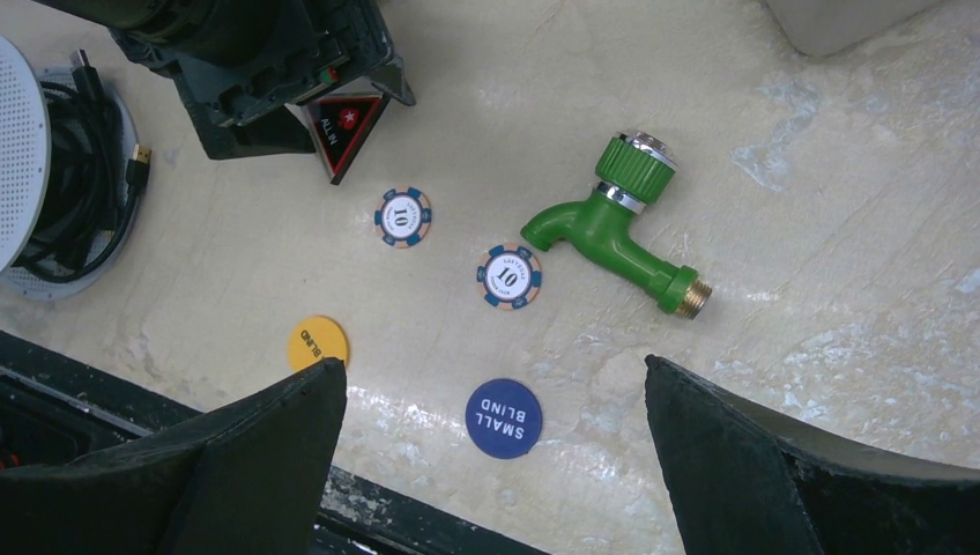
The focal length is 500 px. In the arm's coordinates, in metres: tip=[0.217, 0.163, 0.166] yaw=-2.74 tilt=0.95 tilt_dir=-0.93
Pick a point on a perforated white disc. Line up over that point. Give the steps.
Perforated white disc: at (26, 133)
Going straight down, the gripper lands at: (575, 353)
Error right in the picture ≈ -0.359 m
Error up in the picture ≈ 0.146 m
Picture right, in the arm's axes = (cos(yaw), sin(yaw)) = (cos(-2.74), sin(-2.74)) = (-0.920, -0.391)
Picture up, in the arm's axes = (-sin(yaw), cos(yaw)) = (0.391, -0.920)
Move = error right × picture right + error up × picture up = -0.359 × (-0.920, -0.391) + 0.146 × (0.391, -0.920) = (0.387, 0.006) m
New position = tip + move = (0.217, 0.163) + (0.387, 0.006) = (0.604, 0.169) m
Distance to move = √(0.387² + 0.006²) = 0.387 m
Lined up to begin with (within 0.02 m)? 0.387 ≥ 0.02, so no
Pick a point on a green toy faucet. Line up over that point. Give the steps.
Green toy faucet: at (586, 222)
Going straight down, the gripper lands at: (575, 353)
Error right in the picture ≈ 0.011 m
Error up in the picture ≈ 0.071 m
Picture right, in the arm's axes = (cos(yaw), sin(yaw)) = (cos(-2.74), sin(-2.74)) = (-0.920, -0.391)
Picture up, in the arm's axes = (-sin(yaw), cos(yaw)) = (0.391, -0.920)
Move = error right × picture right + error up × picture up = 0.011 × (-0.920, -0.391) + 0.071 × (0.391, -0.920) = (0.018, -0.070) m
New position = tip + move = (0.217, 0.163) + (0.018, -0.070) = (0.235, 0.093) m
Distance to move = √(0.018² + (-0.070)²) = 0.072 m
Lined up to begin with (within 0.02 m)? 0.072 ≥ 0.02, so no
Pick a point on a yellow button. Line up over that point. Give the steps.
Yellow button: at (318, 338)
Going straight down, the gripper lands at: (575, 353)
Error right in the picture ≈ -0.175 m
Error up in the picture ≈ 0.008 m
Picture right, in the arm's axes = (cos(yaw), sin(yaw)) = (cos(-2.74), sin(-2.74)) = (-0.920, -0.391)
Picture up, in the arm's axes = (-sin(yaw), cos(yaw)) = (0.391, -0.920)
Move = error right × picture right + error up × picture up = -0.175 × (-0.920, -0.391) + 0.008 × (0.391, -0.920) = (0.164, 0.061) m
New position = tip + move = (0.217, 0.163) + (0.164, 0.061) = (0.381, 0.224) m
Distance to move = √(0.164² + 0.061²) = 0.175 m
Lined up to begin with (within 0.02 m)? 0.175 ≥ 0.02, so no
